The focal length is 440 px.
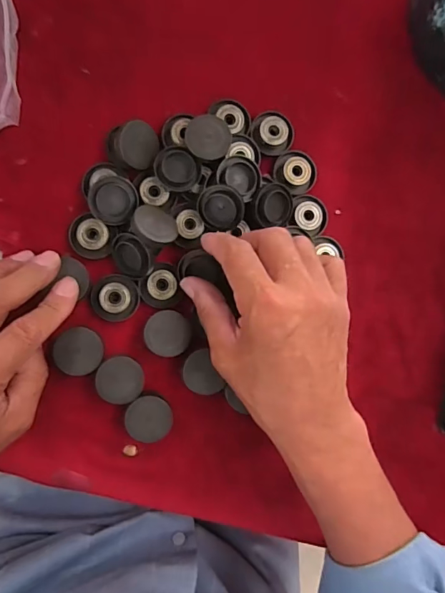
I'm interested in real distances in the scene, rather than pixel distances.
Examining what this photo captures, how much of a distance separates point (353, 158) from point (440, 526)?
297 millimetres

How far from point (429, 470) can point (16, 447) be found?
1.010 feet

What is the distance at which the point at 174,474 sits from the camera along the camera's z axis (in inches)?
12.70

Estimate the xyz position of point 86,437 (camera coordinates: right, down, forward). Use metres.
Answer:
(-0.096, 0.100, 0.312)

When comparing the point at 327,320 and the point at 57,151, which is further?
the point at 57,151

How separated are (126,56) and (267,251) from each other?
19.0 cm

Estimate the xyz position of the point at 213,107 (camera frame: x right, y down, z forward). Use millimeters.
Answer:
(-7, -140, 327)

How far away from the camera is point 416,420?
13.84 inches

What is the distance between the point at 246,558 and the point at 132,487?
0.586 feet

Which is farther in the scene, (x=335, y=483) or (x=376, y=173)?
(x=376, y=173)

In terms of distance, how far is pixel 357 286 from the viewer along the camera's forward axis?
1.141 ft

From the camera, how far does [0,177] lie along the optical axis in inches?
12.06

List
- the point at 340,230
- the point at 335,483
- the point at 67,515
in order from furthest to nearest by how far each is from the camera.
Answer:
the point at 67,515, the point at 340,230, the point at 335,483

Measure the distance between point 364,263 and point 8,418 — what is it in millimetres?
275

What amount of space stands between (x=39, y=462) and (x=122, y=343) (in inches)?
3.82

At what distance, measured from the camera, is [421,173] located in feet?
1.163

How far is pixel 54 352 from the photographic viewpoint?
297 mm

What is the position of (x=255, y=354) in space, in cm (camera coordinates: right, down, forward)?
(1.9, 3.3, 24.9)

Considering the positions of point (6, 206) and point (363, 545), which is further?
point (6, 206)

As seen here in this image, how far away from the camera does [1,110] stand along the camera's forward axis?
0.295 meters

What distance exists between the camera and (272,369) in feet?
0.812

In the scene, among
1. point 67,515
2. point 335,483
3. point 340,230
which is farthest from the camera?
point 67,515

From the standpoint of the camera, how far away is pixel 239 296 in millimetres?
253
